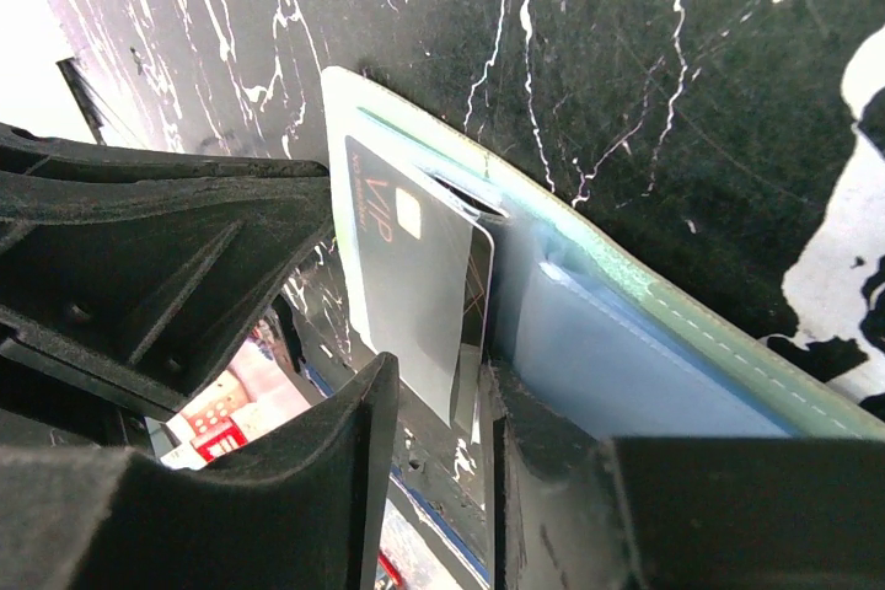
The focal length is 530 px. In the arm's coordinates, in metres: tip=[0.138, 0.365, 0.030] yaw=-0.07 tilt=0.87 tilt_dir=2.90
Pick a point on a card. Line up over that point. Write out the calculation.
Card: pixel (416, 283)
Going straight down, the gripper lands at: (443, 359)
Error right in the image ≈ -0.010 m
Error up in the image ≈ 0.021 m
Image right, in the arm's axes = (cos(yaw), sin(yaw)) = (cos(-0.07), sin(-0.07)) = (0.998, -0.070)
Image up, in the arm's axes = (-sin(yaw), cos(yaw)) = (0.070, 0.998)
Move = error right · image right + error up · image up = -0.010 · (0.998, -0.070) + 0.021 · (0.070, 0.998) = (-0.009, 0.022) m
New position = tip + move = (0.138, 0.365) + (-0.009, 0.022) = (0.129, 0.387) m
Length of the move = √((-0.009)² + 0.022²) = 0.024 m
Already lined up (within 0.02 m)? 0.024 ≥ 0.02, so no
